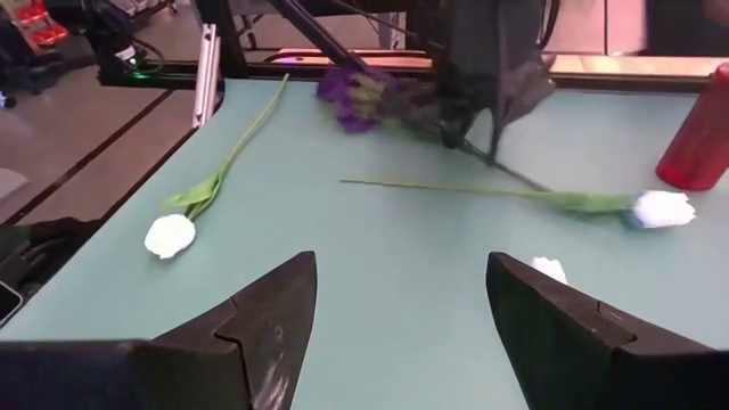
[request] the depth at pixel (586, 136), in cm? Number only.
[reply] 44.7
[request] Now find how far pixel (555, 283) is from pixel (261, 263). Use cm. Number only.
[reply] 30.4
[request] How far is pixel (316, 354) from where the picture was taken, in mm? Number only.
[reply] 281
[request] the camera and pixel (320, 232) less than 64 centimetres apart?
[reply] yes
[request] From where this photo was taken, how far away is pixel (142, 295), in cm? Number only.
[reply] 33.3
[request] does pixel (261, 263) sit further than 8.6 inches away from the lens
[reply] yes
